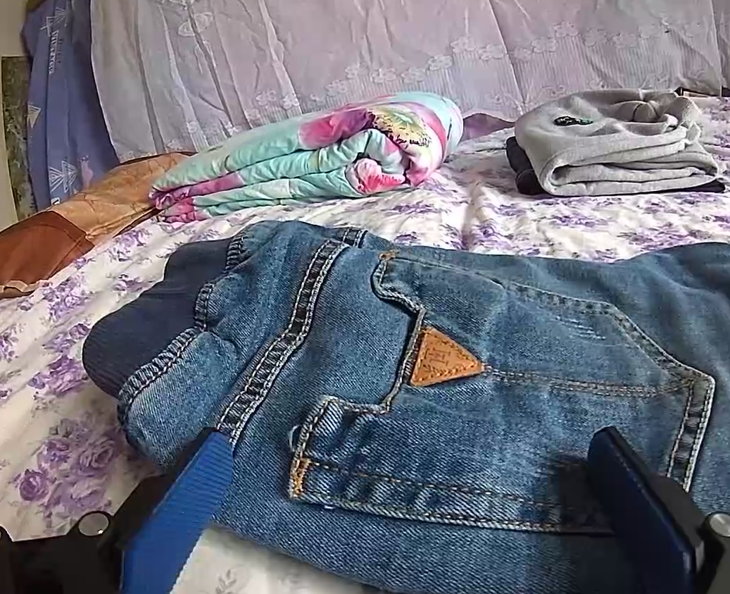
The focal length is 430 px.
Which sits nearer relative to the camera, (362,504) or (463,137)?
(362,504)

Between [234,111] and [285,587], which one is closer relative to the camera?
[285,587]

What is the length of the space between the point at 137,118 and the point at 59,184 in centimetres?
48.4

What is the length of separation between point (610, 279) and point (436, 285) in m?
0.081

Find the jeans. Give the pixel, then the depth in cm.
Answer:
(483, 360), 13.4 cm

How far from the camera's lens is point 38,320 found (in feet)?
1.037

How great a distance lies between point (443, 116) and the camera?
67.4cm

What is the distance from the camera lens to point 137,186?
701 millimetres

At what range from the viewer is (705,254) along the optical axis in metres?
0.162

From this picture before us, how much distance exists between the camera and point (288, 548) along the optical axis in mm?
93

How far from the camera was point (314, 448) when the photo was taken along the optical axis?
0.372 ft

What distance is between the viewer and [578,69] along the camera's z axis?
2.333 feet

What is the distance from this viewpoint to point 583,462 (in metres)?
0.100

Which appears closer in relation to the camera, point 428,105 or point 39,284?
point 39,284

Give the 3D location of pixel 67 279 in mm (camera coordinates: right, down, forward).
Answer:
(-342, -23, 412)

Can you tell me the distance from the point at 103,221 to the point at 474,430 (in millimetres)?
665

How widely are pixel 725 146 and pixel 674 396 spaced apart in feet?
2.414

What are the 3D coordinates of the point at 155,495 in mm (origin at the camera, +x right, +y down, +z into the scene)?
(-46, 41, 78)
